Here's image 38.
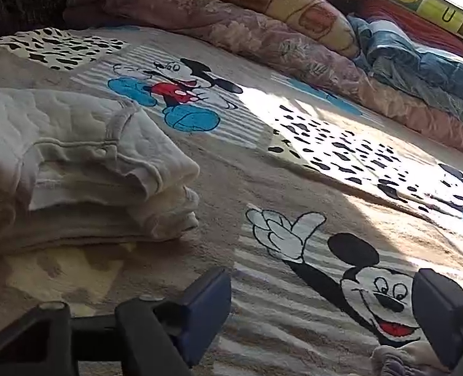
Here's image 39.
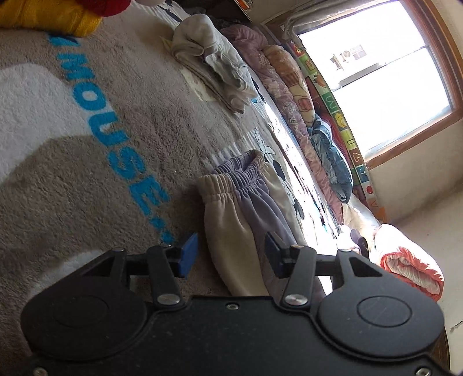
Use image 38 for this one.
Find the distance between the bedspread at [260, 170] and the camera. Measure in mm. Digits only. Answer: 568
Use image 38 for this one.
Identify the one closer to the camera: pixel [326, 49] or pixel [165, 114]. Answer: pixel [165, 114]
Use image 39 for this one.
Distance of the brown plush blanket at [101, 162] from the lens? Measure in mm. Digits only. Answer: 122
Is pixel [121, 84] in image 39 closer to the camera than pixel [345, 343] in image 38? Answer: Yes
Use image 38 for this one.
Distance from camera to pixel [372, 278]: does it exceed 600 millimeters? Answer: No
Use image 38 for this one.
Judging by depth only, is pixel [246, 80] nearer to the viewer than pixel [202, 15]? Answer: Yes
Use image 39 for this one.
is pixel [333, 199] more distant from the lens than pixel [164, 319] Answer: Yes
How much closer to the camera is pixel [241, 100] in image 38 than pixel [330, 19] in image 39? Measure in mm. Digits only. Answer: 335
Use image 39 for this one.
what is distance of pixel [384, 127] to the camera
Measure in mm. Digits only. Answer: 1557
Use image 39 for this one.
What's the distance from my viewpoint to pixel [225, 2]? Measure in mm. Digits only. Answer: 1311
